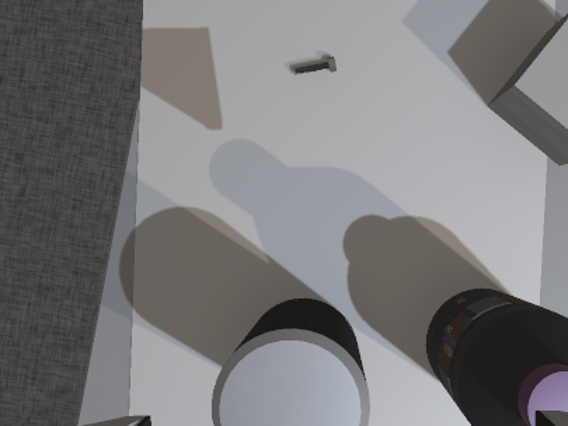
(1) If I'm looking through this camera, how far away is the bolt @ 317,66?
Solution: 37.5 cm
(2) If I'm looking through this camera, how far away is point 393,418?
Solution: 37.3 cm
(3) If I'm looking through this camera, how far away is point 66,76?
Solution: 127.1 cm
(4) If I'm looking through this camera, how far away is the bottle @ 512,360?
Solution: 25.7 cm
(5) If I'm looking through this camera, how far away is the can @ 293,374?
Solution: 25.6 cm
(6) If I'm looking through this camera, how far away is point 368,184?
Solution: 37.7 cm
